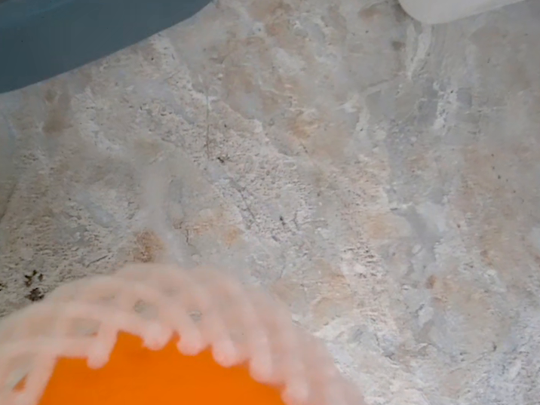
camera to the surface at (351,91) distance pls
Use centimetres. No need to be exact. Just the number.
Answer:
22
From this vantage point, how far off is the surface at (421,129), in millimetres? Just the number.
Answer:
227
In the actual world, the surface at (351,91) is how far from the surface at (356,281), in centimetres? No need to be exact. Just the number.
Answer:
7
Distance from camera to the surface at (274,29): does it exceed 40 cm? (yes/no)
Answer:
no
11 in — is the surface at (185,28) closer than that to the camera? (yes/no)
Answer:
yes
